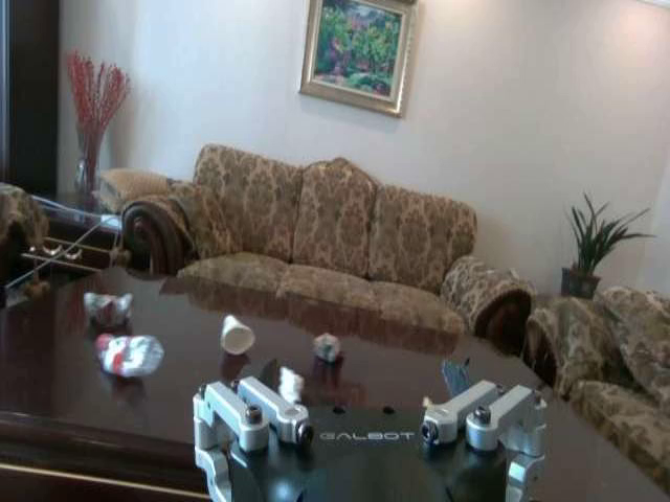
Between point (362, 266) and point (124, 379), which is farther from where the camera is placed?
point (362, 266)

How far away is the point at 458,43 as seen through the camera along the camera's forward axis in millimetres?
2602

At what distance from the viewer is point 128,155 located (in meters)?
2.612

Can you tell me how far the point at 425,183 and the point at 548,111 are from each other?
3.450ft

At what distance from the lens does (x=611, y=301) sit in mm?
1606

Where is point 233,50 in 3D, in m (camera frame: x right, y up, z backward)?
(-0.790, 1.152, -2.558)

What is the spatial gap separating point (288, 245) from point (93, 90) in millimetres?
1620

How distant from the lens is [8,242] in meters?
1.289

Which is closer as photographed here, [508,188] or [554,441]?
[554,441]

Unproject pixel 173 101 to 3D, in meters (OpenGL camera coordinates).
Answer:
(-1.262, 0.871, -2.582)

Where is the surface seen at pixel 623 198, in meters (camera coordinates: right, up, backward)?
(2.322, 0.342, -2.762)

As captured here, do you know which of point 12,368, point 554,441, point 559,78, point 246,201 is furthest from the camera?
point 559,78

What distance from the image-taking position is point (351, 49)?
257.3 centimetres

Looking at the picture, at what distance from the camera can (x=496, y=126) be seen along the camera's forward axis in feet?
8.787

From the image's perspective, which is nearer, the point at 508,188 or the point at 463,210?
the point at 463,210

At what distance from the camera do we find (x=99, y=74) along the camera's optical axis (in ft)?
8.077

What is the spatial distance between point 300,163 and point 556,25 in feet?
6.961

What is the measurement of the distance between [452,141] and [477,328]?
1.278 meters

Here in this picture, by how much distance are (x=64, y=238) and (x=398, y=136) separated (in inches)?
87.61

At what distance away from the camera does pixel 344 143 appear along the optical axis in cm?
266.2

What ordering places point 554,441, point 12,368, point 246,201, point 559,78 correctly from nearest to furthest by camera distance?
1. point 12,368
2. point 554,441
3. point 246,201
4. point 559,78

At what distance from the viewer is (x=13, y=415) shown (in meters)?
0.615

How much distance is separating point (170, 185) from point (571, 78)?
2967 mm
